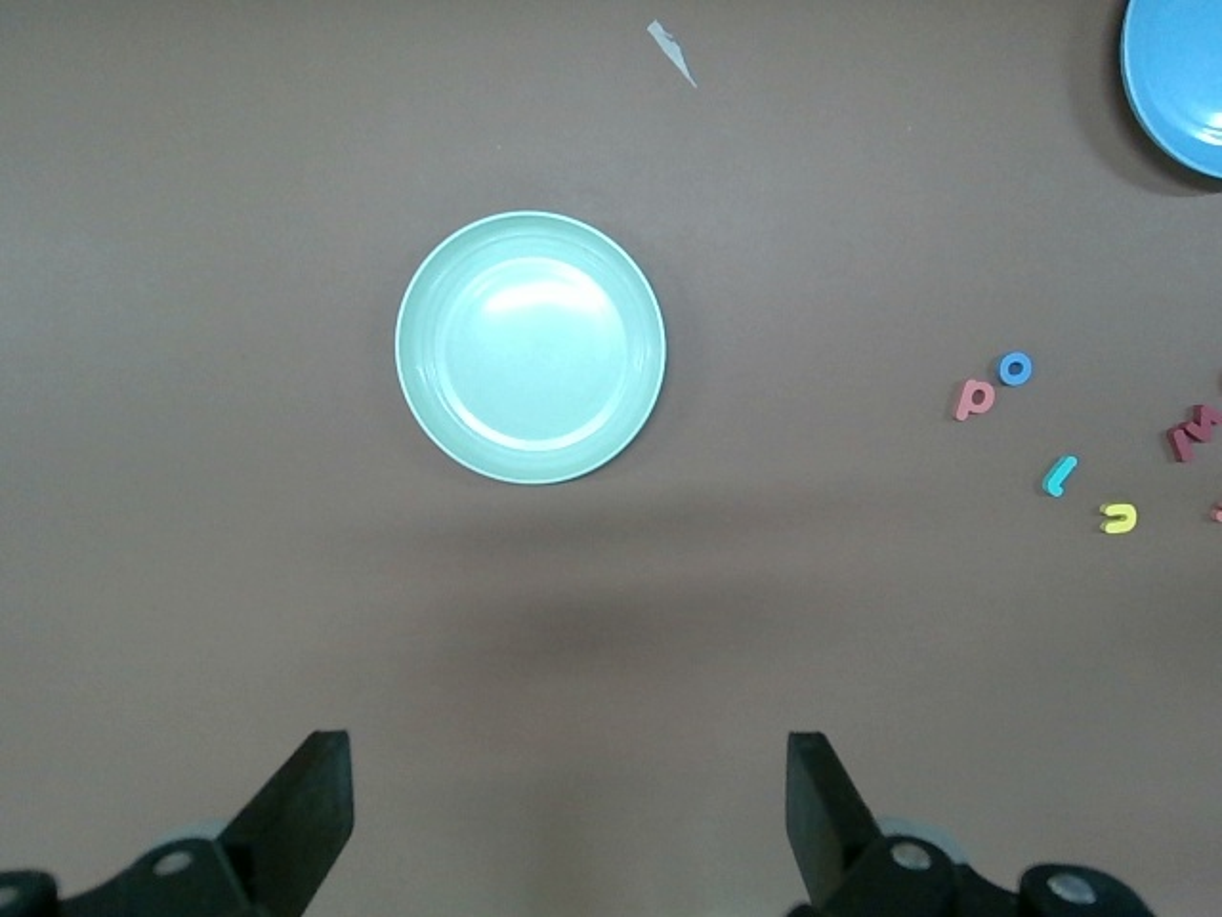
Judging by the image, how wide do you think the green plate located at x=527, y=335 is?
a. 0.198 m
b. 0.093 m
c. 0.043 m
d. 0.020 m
a
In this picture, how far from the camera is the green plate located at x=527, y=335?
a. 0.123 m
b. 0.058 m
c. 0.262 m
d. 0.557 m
d
